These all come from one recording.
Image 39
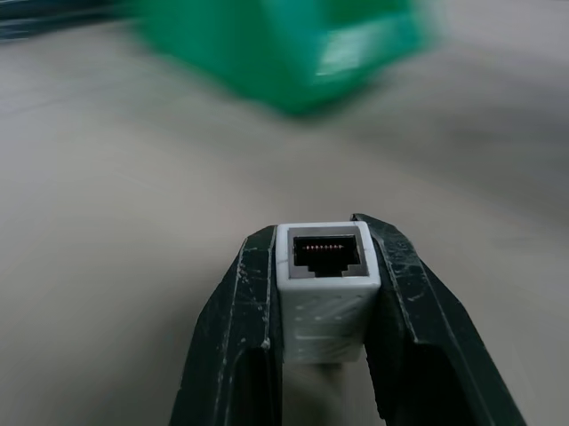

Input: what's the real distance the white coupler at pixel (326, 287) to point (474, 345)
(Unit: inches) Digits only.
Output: 1.0
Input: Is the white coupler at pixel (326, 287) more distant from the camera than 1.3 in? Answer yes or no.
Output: yes
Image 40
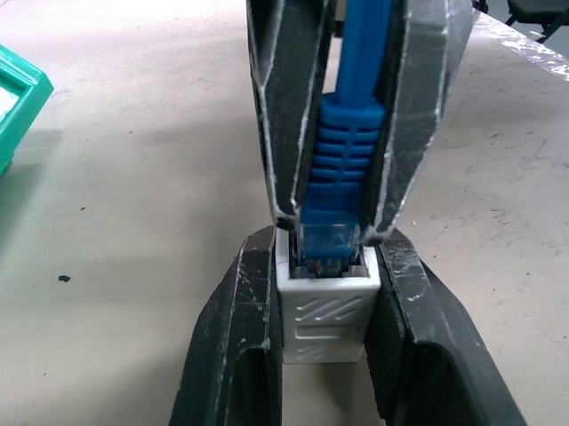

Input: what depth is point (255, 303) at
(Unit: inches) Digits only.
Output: 2.5
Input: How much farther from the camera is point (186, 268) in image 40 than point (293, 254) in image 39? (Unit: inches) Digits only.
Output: 1.1
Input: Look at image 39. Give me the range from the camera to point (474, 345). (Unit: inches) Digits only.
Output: 2.2
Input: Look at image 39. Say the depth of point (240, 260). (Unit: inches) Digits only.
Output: 2.9
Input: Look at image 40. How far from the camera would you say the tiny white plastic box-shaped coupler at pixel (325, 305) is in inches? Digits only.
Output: 2.8
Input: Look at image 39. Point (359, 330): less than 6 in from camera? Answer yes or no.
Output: yes
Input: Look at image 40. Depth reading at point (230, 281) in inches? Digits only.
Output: 2.7
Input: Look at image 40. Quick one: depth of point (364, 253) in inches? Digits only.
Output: 2.9
